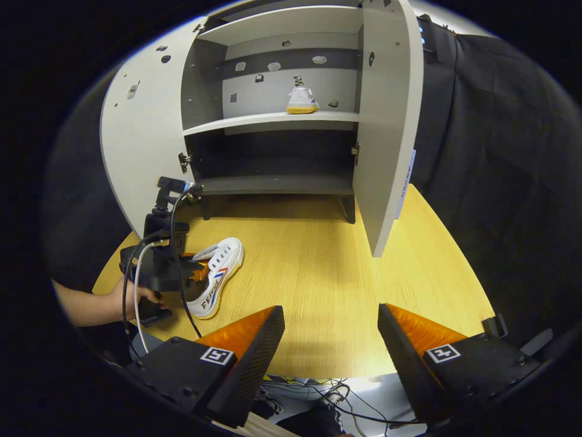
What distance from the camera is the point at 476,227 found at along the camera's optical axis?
0.590 metres

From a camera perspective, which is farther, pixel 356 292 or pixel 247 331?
pixel 356 292

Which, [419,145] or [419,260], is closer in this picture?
[419,260]

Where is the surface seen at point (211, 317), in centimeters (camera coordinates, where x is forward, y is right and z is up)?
(32.2, -17.4, -22.3)

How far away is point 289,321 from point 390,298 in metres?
0.206

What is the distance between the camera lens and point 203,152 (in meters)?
0.555

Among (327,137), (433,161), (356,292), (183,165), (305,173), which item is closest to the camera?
(356,292)

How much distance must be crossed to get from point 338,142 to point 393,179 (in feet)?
1.826

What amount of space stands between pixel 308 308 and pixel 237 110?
2.519ft

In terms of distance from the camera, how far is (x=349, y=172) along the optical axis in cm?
54.7

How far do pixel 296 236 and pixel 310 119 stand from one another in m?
0.336

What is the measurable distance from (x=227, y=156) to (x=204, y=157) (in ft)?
0.574

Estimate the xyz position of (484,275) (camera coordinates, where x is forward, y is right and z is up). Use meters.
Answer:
(0.513, 0.881, -0.310)

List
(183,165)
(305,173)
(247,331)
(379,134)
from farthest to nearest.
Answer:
(305,173), (183,165), (379,134), (247,331)

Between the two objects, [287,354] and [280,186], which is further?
[280,186]

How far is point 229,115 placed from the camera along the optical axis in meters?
0.633

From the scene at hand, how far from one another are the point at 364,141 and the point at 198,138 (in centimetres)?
48.7

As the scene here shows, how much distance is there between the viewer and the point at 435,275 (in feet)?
1.107

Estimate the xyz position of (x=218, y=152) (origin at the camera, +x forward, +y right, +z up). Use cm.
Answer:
(65.7, -28.5, 28.0)

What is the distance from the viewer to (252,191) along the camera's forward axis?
0.500 m

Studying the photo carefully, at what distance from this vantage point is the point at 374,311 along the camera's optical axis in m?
0.303

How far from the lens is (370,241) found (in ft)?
0.919

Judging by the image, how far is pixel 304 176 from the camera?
544 millimetres
